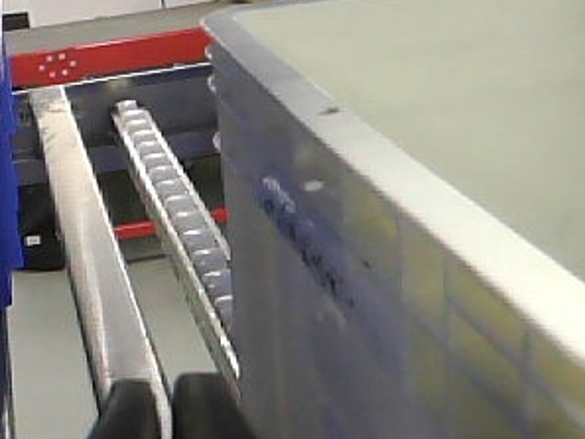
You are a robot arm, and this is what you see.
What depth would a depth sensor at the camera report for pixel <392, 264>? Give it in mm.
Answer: 216
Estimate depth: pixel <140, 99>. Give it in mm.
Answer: 1062
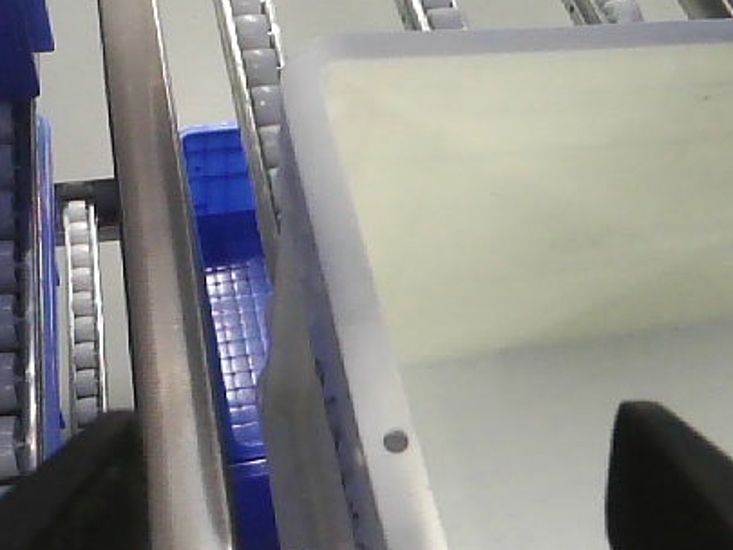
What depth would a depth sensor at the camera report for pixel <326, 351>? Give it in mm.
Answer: 231
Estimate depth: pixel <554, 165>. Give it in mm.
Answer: 354
